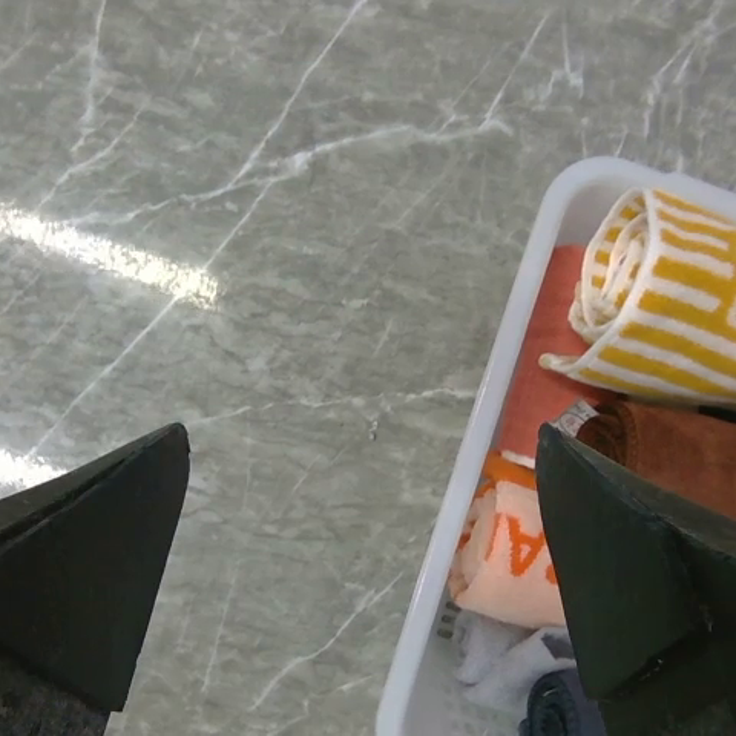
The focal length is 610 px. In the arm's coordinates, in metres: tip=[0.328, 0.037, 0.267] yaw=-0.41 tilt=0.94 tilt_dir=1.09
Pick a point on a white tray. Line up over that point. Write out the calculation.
White tray: pixel (571, 210)
Where the gripper would land: (339, 414)
Gap right in the picture ~ 0.123 m
Gap up in the picture ~ 0.113 m
Picture right, in the arm's axes = (cos(yaw), sin(yaw)) = (cos(-0.41), sin(-0.41)) = (0.917, -0.399)
Picture up, in the arm's axes = (-sin(yaw), cos(yaw)) = (0.399, 0.917)
Move = gap right * picture right + gap up * picture up = 0.123 * (0.917, -0.399) + 0.113 * (0.399, 0.917) = (0.158, 0.055) m
Goal = tip + move = (0.328, 0.037) + (0.158, 0.055) = (0.486, 0.092) m
Length of the move = sqrt(0.158**2 + 0.055**2) = 0.167 m
Lined up already (within 0.02 m)? 0.167 >= 0.02, so no
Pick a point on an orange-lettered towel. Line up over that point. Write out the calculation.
Orange-lettered towel: pixel (502, 575)
Where the gripper would land: (339, 414)
Gap right in the picture ~ 0.086 m
Gap up in the picture ~ -0.085 m
Picture right, in the arm's axes = (cos(yaw), sin(yaw)) = (cos(-0.41), sin(-0.41)) = (0.917, -0.399)
Picture up, in the arm's axes = (-sin(yaw), cos(yaw)) = (0.399, 0.917)
Move = gap right * picture right + gap up * picture up = 0.086 * (0.917, -0.399) + (-0.085) * (0.399, 0.917) = (0.045, -0.112) m
Goal = tip + move = (0.328, 0.037) + (0.045, -0.112) = (0.373, -0.075) m
Length of the move = sqrt(0.045**2 + (-0.112)**2) = 0.121 m
Lined up already (within 0.02 m)? 0.121 >= 0.02, so no
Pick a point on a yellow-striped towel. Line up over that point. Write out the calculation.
Yellow-striped towel: pixel (696, 310)
Where the gripper would land: (339, 414)
Gap right in the picture ~ 0.161 m
Gap up in the picture ~ 0.051 m
Picture right, in the arm's axes = (cos(yaw), sin(yaw)) = (cos(-0.41), sin(-0.41)) = (0.917, -0.399)
Picture up, in the arm's axes = (-sin(yaw), cos(yaw)) = (0.399, 0.917)
Move = gap right * picture right + gap up * picture up = 0.161 * (0.917, -0.399) + 0.051 * (0.399, 0.917) = (0.168, -0.017) m
Goal = tip + move = (0.328, 0.037) + (0.168, -0.017) = (0.496, 0.020) m
Length of the move = sqrt(0.168**2 + (-0.017)**2) = 0.169 m
Lined up already (within 0.02 m)? 0.169 >= 0.02, so no
